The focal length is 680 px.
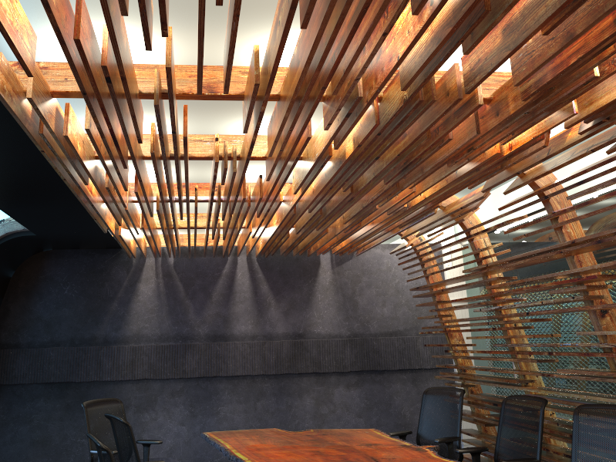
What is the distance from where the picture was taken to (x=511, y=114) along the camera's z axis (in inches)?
152

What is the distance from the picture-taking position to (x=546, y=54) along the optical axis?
305cm

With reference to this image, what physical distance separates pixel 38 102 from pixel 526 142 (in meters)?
3.00

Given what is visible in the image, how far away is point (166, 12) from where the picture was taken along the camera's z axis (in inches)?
95.5

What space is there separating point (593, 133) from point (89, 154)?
11.0 ft

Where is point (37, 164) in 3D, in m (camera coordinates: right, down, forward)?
(-2.01, -0.49, 4.95)

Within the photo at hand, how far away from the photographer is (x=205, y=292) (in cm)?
987

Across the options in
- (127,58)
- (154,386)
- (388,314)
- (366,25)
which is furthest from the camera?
(388,314)

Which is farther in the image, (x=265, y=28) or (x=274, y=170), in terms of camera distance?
(x=274, y=170)

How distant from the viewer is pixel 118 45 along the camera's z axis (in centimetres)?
270

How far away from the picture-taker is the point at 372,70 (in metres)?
3.41

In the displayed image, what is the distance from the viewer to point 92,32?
116 inches

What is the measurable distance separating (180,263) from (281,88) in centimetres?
636

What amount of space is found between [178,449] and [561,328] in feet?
16.9

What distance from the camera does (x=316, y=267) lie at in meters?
10.2

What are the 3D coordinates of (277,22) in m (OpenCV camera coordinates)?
(-0.13, -0.90, 2.83)

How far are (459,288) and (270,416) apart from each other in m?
3.62

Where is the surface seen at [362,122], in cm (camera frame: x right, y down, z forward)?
(34, -68, 417)

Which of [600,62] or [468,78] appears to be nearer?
[600,62]

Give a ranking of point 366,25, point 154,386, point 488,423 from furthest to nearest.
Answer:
1. point 154,386
2. point 488,423
3. point 366,25

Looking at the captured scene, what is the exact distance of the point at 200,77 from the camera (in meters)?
3.08

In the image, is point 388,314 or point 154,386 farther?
point 388,314

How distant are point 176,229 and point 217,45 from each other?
3486 mm
